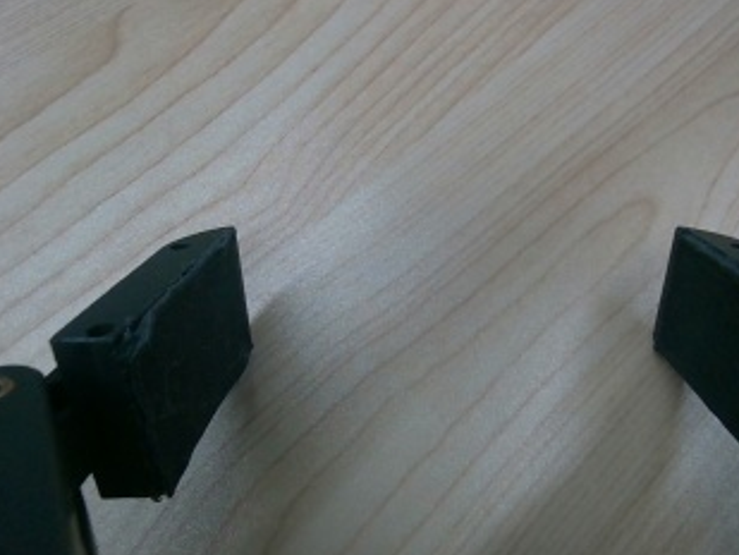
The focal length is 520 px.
Work out how far point (49, 314) is from the camera's viewpoint.
[A] 11 cm
[B] 6 cm
A

Give the depth of point (673, 206) relative to the camera.
[A] 5 cm
[B] 11 cm
B

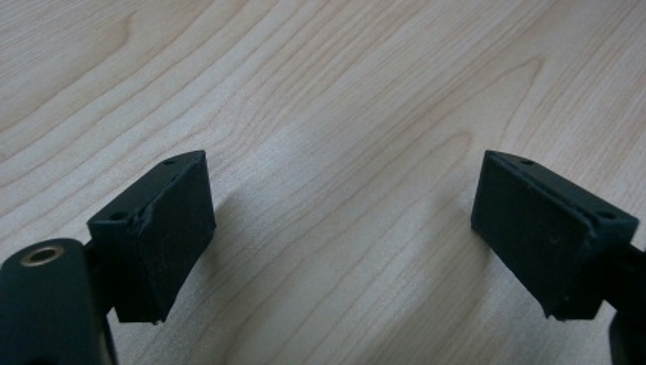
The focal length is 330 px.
Work out how far point (105, 52) is from the camera's viewpoint.
[A] 13 cm
[B] 3 cm
[C] 7 cm
[D] 2 cm
A

Give the depth of point (483, 178) relative to the camera.
[A] 6 cm
[B] 14 cm
[C] 22 cm
[D] 9 cm
D

